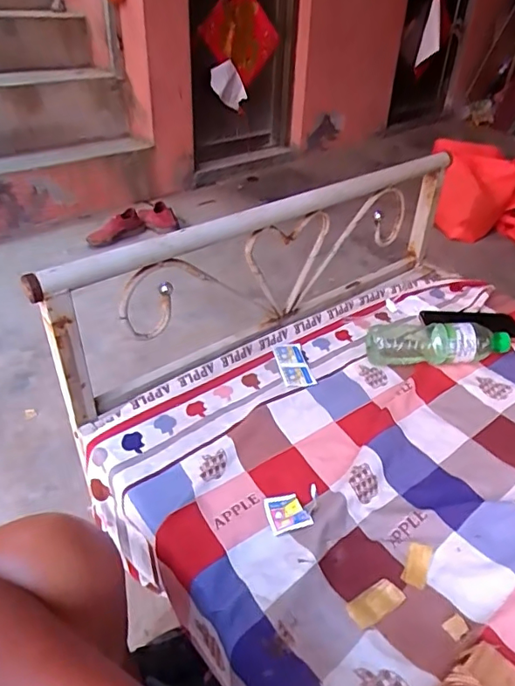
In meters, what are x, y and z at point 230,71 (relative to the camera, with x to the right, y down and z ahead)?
(-0.113, -1.159, 2.188)

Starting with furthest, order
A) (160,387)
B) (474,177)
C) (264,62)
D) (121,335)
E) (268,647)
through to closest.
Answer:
1. (264,62)
2. (474,177)
3. (121,335)
4. (160,387)
5. (268,647)

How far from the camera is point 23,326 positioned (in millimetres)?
1359

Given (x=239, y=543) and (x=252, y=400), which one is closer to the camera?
(x=239, y=543)

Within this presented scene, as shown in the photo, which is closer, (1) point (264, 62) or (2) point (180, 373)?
(2) point (180, 373)

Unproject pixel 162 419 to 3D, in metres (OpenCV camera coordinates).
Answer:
(-0.126, 0.102, 0.683)

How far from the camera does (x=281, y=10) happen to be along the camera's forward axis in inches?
94.79

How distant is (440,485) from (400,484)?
0.048 meters

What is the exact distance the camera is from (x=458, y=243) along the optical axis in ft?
6.316

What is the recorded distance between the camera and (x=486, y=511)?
1.873 ft

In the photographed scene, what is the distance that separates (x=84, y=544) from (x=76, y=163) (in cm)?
156.4

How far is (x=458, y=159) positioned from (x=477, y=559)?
1706mm

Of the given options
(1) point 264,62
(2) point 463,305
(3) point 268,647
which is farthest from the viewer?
(1) point 264,62

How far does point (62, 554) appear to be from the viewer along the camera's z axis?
384 mm

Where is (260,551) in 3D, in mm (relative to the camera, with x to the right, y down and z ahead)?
(3, 217, 535)

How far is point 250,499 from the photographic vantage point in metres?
0.588

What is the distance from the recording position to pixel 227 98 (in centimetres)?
226.1

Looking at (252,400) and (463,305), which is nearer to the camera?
(252,400)

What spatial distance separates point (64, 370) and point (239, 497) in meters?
0.257

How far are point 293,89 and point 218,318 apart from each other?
1656 millimetres

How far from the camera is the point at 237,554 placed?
1.732ft

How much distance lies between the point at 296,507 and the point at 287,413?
15.8cm

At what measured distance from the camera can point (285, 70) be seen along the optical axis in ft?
8.248
